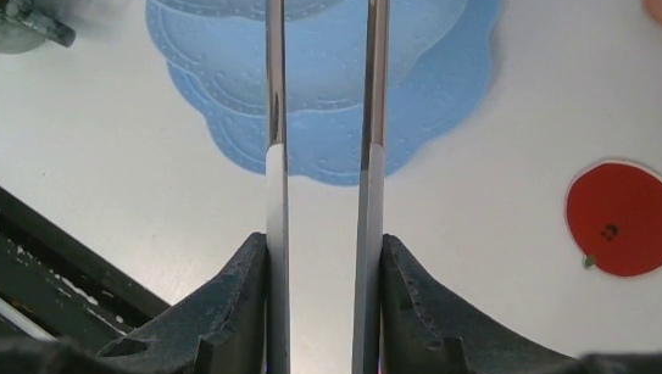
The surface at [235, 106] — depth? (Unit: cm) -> 31.1 centimetres.
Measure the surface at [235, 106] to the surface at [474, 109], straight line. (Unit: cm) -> 19.2 centimetres.
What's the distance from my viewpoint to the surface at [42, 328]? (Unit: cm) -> 45.3 centimetres.
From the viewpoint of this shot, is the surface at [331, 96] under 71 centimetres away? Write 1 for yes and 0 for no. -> 1
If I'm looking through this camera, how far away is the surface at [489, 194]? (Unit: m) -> 0.401 metres.
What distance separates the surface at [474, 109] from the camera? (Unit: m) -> 0.405 metres.
